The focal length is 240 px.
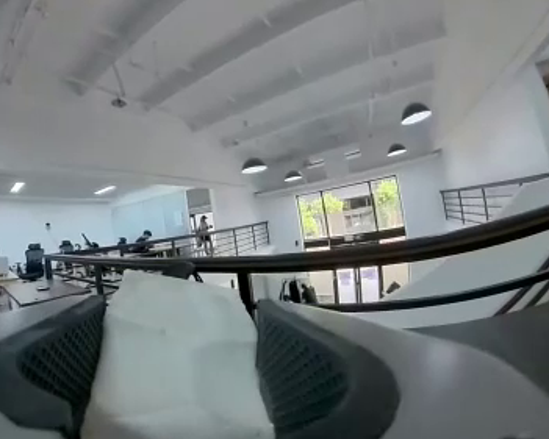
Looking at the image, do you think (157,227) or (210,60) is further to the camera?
(157,227)

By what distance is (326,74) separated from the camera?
4355 mm

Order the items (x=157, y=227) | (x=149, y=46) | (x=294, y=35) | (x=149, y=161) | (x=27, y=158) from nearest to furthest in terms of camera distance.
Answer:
1. (x=27, y=158)
2. (x=149, y=46)
3. (x=294, y=35)
4. (x=149, y=161)
5. (x=157, y=227)

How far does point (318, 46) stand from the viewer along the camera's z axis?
12.339 feet

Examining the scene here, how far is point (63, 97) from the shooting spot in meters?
2.432

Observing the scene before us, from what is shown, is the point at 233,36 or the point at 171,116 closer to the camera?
the point at 233,36

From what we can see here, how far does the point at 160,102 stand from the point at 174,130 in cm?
101.7

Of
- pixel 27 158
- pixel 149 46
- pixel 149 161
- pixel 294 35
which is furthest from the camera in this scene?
pixel 149 161

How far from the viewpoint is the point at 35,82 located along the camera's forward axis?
6.297 feet

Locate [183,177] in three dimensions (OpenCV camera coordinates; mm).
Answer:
(-2028, -957, 5057)

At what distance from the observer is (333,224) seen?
7.824 meters

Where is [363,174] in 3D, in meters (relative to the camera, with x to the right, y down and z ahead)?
(2.693, -1.277, 7.296)

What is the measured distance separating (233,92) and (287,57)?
143.0 cm

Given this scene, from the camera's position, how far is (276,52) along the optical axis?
12.021 feet

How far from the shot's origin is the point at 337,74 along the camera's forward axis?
432.7 cm

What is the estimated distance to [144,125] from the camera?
407.3 cm

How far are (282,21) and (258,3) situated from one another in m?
0.502

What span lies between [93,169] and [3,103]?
178.9 centimetres

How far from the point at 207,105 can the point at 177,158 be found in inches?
56.96

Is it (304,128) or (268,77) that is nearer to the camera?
(268,77)

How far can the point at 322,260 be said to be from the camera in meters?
0.965

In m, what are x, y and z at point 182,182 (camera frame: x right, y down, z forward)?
(-2.154, -0.883, 5.275)

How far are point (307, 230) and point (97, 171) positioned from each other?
6.333m
